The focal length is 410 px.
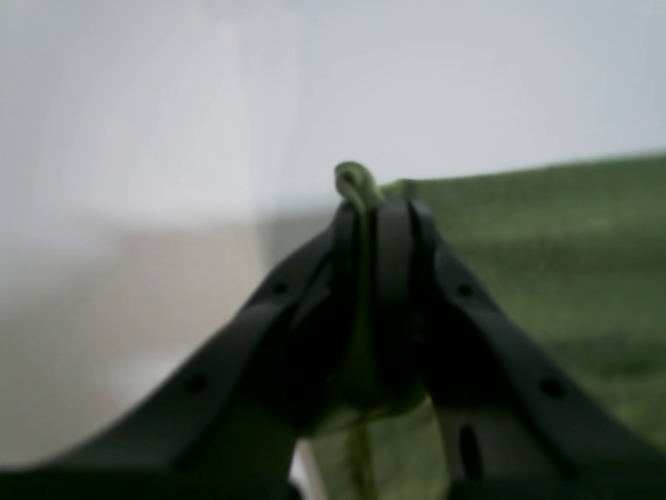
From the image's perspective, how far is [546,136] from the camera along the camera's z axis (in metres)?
0.164

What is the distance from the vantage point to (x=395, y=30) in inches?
7.03

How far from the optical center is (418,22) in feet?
0.582

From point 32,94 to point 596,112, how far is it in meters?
0.254

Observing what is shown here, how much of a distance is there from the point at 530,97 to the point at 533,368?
145mm

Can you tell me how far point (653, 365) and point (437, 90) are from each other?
0.141m

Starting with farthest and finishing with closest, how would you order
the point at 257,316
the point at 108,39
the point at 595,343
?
the point at 108,39 → the point at 595,343 → the point at 257,316

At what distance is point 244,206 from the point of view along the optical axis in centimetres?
18.0

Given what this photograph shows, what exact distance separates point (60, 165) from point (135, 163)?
0.115 ft

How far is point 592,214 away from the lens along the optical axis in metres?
0.150

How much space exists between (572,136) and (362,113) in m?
0.090

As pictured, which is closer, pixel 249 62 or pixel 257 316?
pixel 257 316

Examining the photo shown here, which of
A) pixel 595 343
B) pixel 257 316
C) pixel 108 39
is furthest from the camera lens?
pixel 108 39

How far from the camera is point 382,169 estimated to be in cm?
17.3

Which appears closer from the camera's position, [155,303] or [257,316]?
[257,316]

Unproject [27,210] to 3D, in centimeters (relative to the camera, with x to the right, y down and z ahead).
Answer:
(-13.6, -1.8, 19.5)

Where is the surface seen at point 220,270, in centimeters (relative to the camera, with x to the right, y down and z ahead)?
(-4.7, 0.9, 17.9)

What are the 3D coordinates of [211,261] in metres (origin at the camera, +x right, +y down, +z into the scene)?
(-0.051, 0.005, 0.180)

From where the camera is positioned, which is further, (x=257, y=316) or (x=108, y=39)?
(x=108, y=39)

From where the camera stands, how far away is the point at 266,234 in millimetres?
178

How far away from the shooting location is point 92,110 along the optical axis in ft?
0.643

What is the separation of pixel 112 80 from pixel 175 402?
185 mm

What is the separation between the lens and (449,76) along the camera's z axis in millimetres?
173
